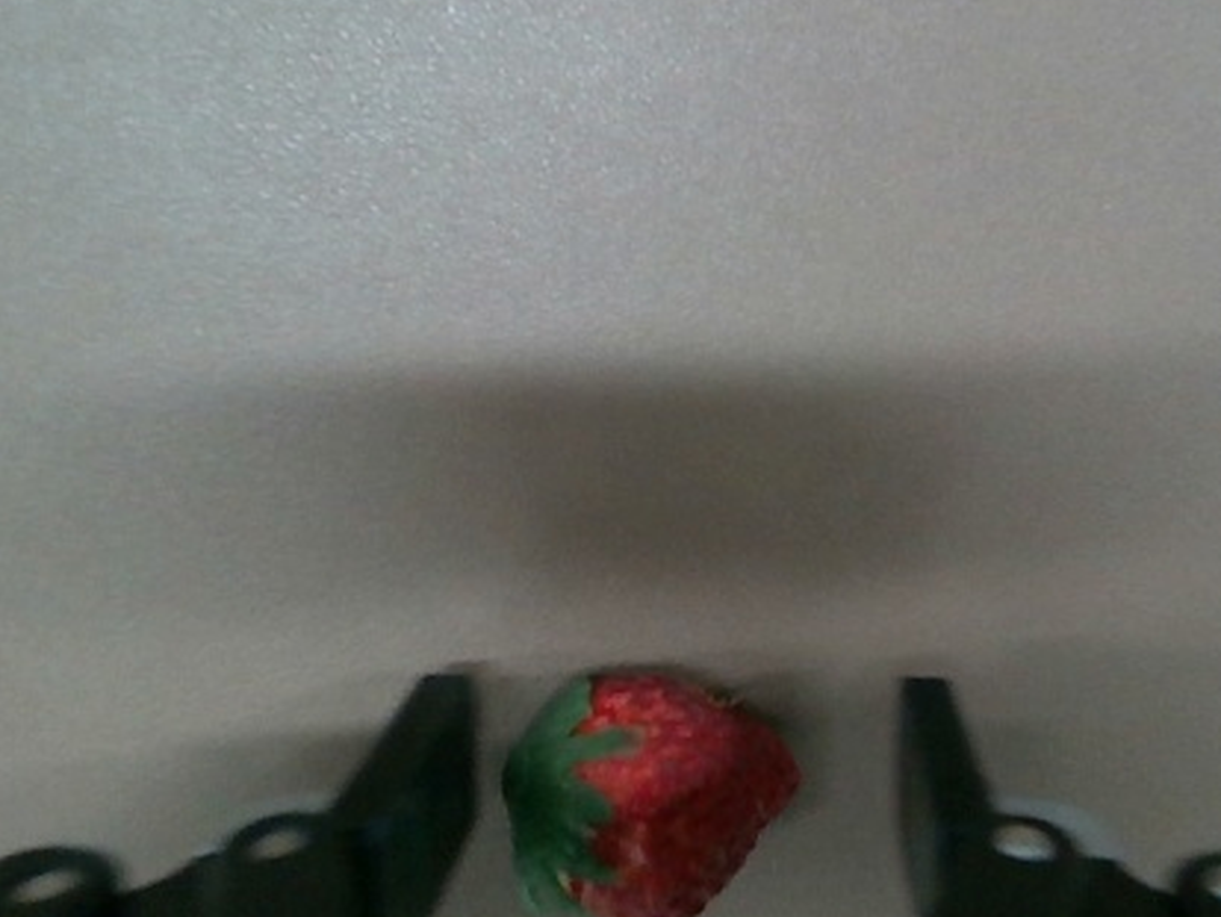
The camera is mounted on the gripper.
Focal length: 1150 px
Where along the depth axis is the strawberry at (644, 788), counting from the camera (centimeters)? I'd say 13.9 cm.
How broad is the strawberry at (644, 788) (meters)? Close to 0.032 m.
